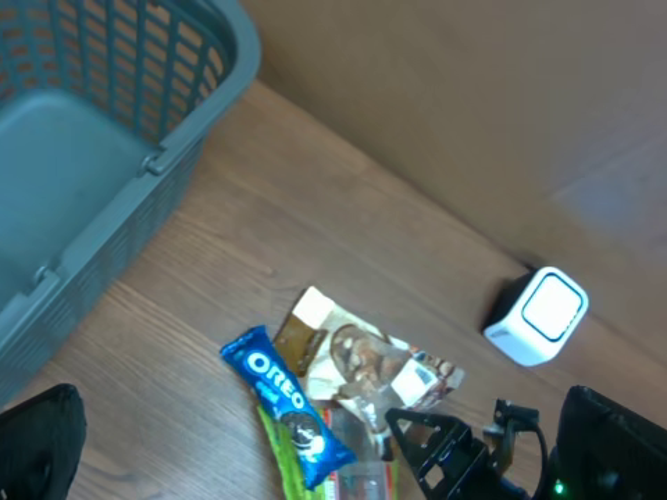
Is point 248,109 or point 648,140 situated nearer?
point 648,140

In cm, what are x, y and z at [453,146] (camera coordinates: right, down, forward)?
(17.3, -14.9, 65.8)

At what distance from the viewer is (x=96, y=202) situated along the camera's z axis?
1.726 ft

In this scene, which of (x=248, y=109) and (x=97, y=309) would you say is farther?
(x=248, y=109)

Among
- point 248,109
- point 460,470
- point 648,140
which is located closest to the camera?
point 460,470

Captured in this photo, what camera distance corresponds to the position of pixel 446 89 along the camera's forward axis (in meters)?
0.595

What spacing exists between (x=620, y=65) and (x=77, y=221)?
0.620 metres

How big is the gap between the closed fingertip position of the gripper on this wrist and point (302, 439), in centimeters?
41.2

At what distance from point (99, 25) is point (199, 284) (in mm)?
301

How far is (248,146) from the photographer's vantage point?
657 mm

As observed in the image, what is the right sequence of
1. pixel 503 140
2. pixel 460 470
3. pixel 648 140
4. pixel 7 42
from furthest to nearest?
pixel 503 140
pixel 648 140
pixel 7 42
pixel 460 470

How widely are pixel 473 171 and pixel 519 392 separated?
1.096ft

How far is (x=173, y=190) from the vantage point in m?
0.461

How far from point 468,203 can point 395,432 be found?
15.71 inches

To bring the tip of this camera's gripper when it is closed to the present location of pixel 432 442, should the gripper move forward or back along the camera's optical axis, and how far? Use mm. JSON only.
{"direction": "forward", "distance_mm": 338}

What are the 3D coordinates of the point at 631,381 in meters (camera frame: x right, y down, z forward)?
(0.496, 0.219, 0.762)

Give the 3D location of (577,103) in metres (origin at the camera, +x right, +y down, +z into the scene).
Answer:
(0.282, -0.170, 0.530)

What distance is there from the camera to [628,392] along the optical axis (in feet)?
2.463

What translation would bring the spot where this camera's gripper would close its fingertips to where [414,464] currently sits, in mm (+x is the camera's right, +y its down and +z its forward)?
(81, 169, 331)

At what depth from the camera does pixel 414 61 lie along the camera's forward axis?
0.588 metres

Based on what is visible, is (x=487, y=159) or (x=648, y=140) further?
(x=487, y=159)

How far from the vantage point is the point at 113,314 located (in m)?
0.515

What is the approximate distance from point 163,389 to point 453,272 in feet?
1.473

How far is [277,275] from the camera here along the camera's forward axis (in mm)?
604

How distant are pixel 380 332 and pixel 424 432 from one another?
0.563 feet

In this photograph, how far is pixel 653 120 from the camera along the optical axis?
505 millimetres

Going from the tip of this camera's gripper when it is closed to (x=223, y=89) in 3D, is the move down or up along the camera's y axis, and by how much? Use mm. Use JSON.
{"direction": "up", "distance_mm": 160}
